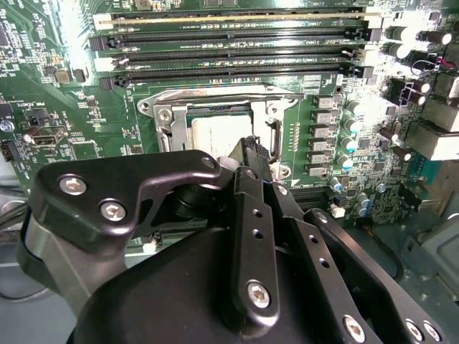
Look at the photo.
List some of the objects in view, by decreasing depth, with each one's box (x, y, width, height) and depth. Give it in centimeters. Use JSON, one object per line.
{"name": "cylindrical capacitor", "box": [355, 205, 12, 12], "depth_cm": 23.0}
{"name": "cylindrical capacitor", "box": [356, 193, 14, 15], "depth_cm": 22.8}
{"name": "cylindrical capacitor", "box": [329, 177, 14, 14], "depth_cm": 21.7}
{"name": "cylindrical capacitor", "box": [393, 146, 19, 15], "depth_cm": 20.6}
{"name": "cylindrical capacitor", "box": [337, 155, 16, 15], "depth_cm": 20.5}
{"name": "cylindrical capacitor", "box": [379, 127, 20, 15], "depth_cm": 20.0}
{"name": "cylindrical capacitor", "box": [341, 136, 17, 17], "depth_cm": 19.7}
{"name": "cylindrical capacitor", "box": [344, 118, 19, 15], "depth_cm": 19.1}
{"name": "cylindrical capacitor", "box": [347, 100, 18, 16], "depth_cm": 18.5}
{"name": "green motherboard", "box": [0, 0, 459, 224], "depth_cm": 18.1}
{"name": "cylindrical capacitor", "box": [409, 92, 18, 13], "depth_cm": 18.1}
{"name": "cylindrical capacitor", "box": [410, 80, 21, 13], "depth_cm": 17.8}
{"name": "cylindrical capacitor", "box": [22, 126, 17, 17], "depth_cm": 17.0}
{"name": "cylindrical capacitor", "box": [388, 43, 24, 16], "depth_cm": 16.9}
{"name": "black memory slot", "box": [99, 64, 242, 26], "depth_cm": 16.5}
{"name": "cylindrical capacitor", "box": [392, 27, 27, 15], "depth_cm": 16.5}
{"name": "cylindrical capacitor", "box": [425, 32, 28, 13], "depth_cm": 16.4}
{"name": "black memory slot", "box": [112, 46, 231, 16], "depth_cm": 16.3}
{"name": "black memory slot", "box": [90, 29, 256, 22], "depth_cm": 14.3}

